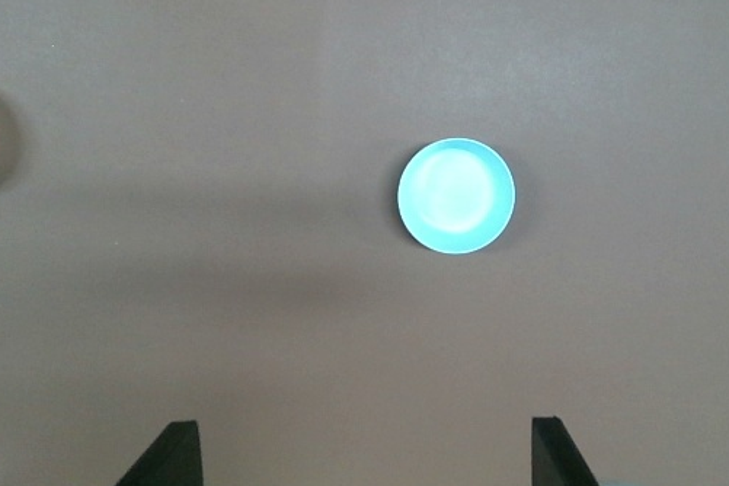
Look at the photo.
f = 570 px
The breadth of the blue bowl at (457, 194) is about 12.4 cm.
